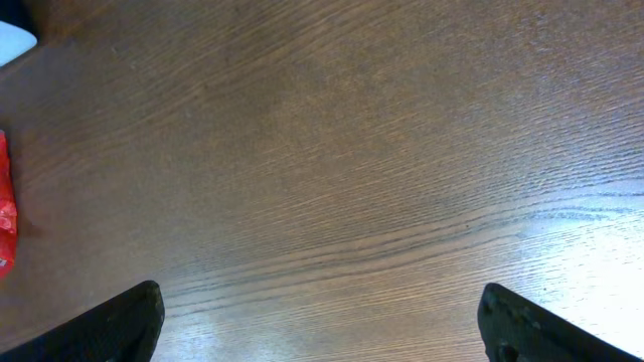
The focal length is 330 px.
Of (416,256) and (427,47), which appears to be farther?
(416,256)

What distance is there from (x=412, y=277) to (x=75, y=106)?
326 mm

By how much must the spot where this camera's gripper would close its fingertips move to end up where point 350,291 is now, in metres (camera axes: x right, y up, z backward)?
(0.025, -0.054, -0.166)

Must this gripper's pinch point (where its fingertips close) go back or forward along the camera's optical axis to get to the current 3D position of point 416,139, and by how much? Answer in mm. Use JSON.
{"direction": "forward", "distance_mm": 129}

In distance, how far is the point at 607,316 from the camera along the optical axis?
21.7 centimetres

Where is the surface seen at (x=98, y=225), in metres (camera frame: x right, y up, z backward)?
(-0.216, -0.045, -0.316)

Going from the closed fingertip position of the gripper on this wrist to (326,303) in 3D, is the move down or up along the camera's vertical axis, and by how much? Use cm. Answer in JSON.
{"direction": "down", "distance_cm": 6.7}

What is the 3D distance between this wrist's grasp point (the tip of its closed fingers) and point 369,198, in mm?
153

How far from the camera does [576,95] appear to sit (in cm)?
19.5

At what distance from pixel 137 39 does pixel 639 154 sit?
1.181ft

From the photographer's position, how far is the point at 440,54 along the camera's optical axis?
0.21 metres

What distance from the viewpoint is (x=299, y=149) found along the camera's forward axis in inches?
9.72

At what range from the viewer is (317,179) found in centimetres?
24.9

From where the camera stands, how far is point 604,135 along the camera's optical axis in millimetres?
196

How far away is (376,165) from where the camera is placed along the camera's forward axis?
0.770 feet

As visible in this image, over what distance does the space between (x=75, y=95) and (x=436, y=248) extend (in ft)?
1.09

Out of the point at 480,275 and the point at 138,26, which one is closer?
the point at 480,275

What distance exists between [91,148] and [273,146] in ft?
0.59

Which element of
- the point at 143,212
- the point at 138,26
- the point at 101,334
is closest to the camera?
the point at 101,334

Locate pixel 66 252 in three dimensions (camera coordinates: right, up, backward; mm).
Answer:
(-262, -76, -335)

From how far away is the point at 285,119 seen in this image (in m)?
0.24

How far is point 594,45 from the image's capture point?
0.19 m

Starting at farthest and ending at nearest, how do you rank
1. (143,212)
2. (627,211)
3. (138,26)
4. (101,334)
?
(143,212)
(138,26)
(627,211)
(101,334)

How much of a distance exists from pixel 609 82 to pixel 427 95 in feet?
0.34

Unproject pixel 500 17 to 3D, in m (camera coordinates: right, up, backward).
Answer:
(0.111, 0.099, -0.197)

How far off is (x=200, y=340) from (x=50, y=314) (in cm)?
19.2

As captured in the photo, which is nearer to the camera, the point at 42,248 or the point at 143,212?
the point at 143,212
